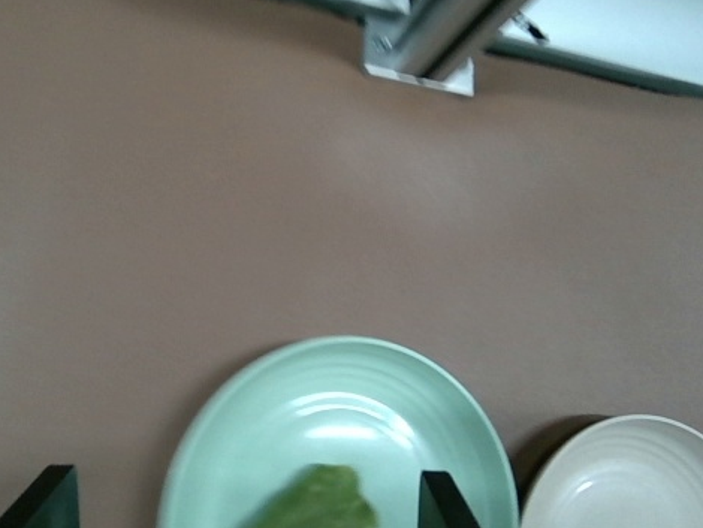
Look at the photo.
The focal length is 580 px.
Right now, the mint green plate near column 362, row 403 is 7 inches from the gripper tips.
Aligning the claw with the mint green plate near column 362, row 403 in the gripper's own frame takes 2 inches right and 1 inch down.
